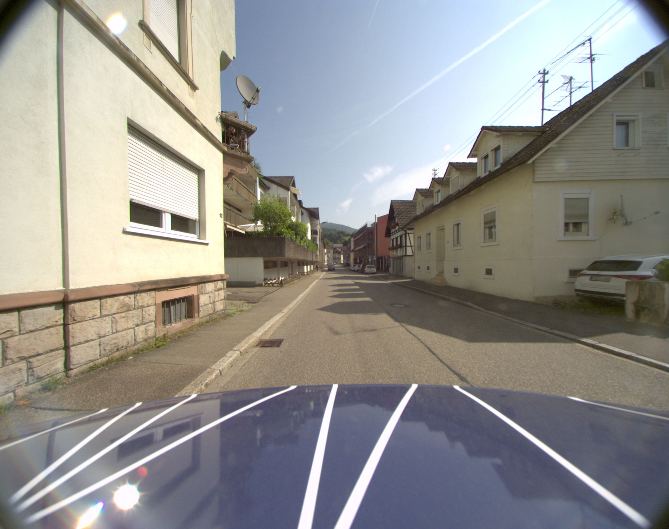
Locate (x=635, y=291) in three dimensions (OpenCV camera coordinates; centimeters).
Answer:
(710, 57, 556)

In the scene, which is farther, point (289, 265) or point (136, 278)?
point (289, 265)

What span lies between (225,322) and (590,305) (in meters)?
11.4

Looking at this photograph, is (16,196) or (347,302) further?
(347,302)

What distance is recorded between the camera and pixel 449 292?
43.5 feet

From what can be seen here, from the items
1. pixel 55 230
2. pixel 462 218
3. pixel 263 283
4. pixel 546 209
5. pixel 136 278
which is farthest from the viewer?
pixel 263 283

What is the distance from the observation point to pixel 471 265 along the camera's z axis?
12.3 meters

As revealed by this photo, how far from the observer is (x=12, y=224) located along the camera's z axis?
2.43 m

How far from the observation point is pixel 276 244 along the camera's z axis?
15.1 metres

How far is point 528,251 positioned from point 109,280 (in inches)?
460

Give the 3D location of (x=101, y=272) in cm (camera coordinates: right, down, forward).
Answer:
(-327, 7, 327)

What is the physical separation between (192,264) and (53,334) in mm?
2709

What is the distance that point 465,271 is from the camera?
12925 mm

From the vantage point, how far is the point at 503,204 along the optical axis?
9.97m

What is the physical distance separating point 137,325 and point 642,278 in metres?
11.5

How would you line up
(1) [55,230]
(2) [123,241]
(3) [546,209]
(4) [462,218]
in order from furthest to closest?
1. (4) [462,218]
2. (3) [546,209]
3. (2) [123,241]
4. (1) [55,230]

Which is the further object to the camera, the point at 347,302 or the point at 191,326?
the point at 347,302

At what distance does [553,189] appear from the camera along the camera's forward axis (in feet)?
27.6

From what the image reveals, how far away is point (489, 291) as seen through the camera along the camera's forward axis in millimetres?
10955

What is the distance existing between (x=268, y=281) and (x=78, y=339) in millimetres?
12484

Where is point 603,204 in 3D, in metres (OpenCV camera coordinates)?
(9.58, -2.23, 8.40)

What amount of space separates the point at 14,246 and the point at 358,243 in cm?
6328

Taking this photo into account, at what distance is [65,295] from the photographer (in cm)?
285
